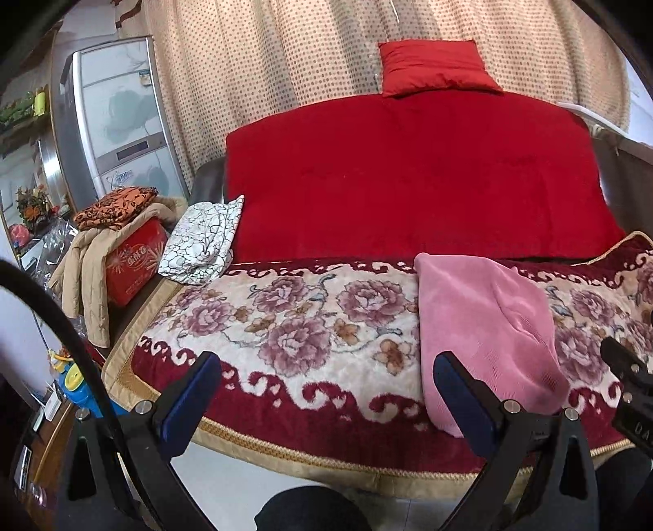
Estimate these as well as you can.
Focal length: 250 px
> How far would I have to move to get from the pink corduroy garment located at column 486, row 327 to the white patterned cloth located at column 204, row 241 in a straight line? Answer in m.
0.763 metres.
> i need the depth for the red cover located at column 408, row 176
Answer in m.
0.617 metres.
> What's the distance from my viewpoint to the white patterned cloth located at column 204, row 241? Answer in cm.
72.0 centimetres.
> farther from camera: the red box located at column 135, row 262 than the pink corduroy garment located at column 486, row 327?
Yes.
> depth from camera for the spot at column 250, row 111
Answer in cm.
88.4 centimetres.
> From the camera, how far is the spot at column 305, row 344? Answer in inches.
16.3 inches.
